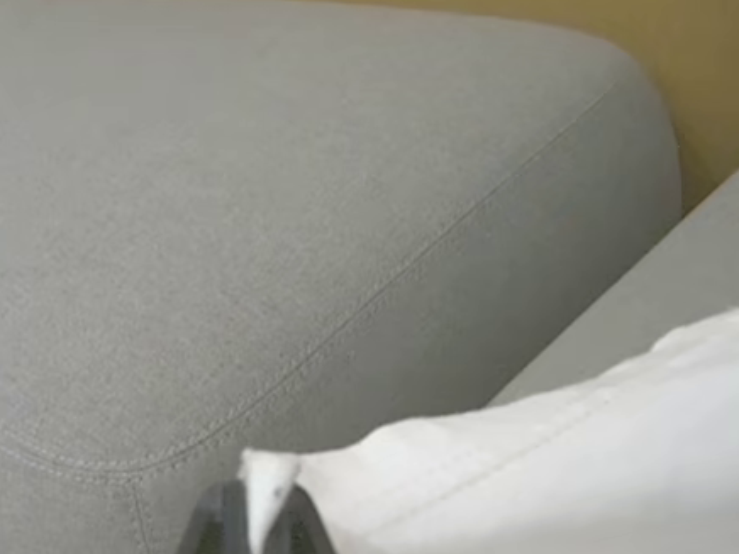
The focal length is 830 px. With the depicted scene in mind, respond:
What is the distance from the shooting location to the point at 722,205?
17.84 inches

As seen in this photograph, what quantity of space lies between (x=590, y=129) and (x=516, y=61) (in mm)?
82

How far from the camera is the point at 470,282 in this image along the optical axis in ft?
1.645

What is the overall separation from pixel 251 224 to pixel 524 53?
0.269 metres

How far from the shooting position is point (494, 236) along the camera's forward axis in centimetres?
52.0

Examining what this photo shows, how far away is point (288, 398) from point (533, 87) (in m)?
0.302

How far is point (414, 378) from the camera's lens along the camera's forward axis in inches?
18.31

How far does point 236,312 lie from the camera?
1.433ft

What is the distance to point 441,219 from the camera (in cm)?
50.5

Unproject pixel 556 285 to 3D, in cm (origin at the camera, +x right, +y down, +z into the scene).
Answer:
(11.6, 0.7, 55.1)

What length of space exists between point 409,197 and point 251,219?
93 mm

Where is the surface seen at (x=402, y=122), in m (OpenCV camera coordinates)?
(0.019, -0.096, 0.566)

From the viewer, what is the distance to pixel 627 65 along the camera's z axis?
66.6 centimetres

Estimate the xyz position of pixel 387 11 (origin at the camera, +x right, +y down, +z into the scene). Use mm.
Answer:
(11, -220, 762)

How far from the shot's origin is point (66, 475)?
0.383 m

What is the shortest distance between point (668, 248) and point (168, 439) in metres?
0.259

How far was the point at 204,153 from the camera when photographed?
560 millimetres
